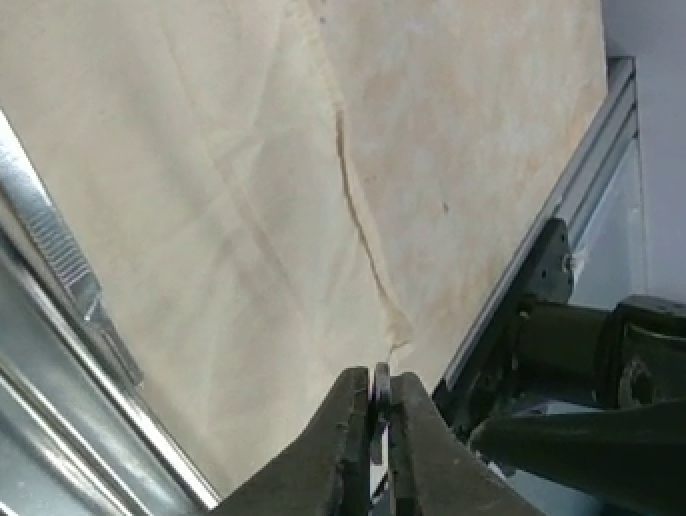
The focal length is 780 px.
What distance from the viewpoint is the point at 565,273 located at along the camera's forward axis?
0.570 meters

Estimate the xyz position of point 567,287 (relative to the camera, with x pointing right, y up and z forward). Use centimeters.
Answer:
(16.8, -2.2, 57.8)

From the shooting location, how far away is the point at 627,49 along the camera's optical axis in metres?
0.681

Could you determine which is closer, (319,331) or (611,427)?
(611,427)

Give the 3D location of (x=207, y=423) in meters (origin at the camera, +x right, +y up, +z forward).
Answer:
(-0.048, -0.058, 0.274)

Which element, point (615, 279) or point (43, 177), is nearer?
point (43, 177)

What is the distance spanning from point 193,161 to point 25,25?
68 millimetres

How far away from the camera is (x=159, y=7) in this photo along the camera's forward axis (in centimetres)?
23.8

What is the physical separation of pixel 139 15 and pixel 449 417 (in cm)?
28.7

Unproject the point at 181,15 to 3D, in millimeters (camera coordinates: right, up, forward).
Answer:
(-50, 74, 245)

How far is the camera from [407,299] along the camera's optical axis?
0.395 meters

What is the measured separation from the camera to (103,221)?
0.752 feet

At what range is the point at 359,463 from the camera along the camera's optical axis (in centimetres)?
10.6

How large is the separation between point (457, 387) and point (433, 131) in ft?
0.492

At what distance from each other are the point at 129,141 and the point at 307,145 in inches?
3.25

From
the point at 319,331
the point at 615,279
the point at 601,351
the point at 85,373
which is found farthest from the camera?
the point at 615,279

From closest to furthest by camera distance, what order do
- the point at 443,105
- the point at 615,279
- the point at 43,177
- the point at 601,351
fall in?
the point at 43,177, the point at 443,105, the point at 601,351, the point at 615,279

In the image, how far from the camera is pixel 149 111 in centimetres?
23.9

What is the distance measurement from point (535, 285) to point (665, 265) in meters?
0.346

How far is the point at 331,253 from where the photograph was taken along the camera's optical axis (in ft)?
1.059

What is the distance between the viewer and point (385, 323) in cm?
36.8

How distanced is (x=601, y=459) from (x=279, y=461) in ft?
0.425

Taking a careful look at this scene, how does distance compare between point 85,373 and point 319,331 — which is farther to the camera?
point 319,331
